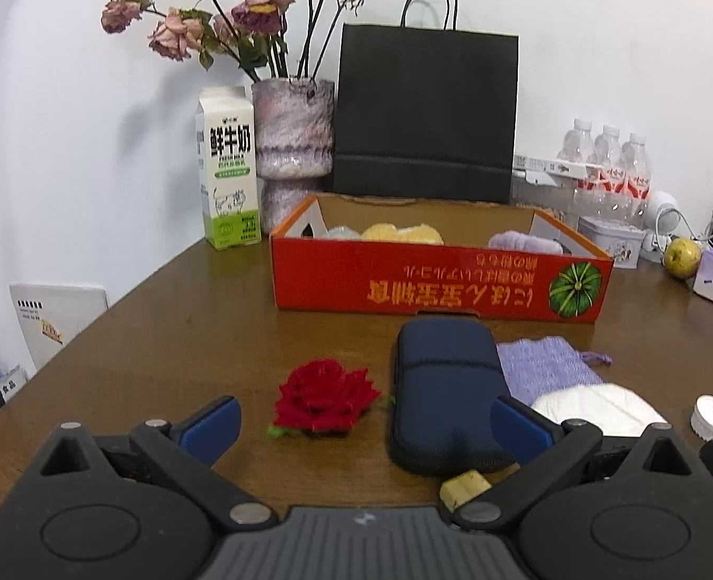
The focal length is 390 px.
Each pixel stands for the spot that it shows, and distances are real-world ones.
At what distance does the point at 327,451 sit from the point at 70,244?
89.9 centimetres

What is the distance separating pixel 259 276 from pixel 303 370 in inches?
9.85

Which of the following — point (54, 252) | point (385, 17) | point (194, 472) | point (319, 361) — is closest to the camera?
point (194, 472)

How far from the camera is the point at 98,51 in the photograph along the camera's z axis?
1.906 feet

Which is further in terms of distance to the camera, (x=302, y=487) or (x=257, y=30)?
(x=257, y=30)

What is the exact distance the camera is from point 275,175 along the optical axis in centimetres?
54.3

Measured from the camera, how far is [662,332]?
0.336 m

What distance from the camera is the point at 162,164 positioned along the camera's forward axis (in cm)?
67.7

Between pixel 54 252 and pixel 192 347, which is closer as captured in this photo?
pixel 192 347

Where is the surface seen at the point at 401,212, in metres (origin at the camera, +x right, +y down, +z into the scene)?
(0.064, -0.112, 0.552)

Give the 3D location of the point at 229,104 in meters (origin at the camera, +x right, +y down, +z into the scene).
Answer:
(-0.180, -0.263, 0.492)

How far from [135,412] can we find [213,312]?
5.99 inches

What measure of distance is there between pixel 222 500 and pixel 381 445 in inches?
6.60

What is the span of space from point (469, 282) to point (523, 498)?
296 mm

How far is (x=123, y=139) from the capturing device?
2.166 feet

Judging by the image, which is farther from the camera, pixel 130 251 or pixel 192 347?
pixel 130 251

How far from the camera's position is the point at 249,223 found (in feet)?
1.847

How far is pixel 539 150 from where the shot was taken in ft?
2.004

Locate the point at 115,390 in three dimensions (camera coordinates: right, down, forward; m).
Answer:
(-0.181, 0.074, 0.247)

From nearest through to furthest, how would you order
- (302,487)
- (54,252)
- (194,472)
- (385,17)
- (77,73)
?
(194,472), (302,487), (385,17), (77,73), (54,252)

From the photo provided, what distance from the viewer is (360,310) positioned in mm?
365

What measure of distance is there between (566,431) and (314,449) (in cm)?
15.5

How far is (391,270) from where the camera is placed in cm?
34.6
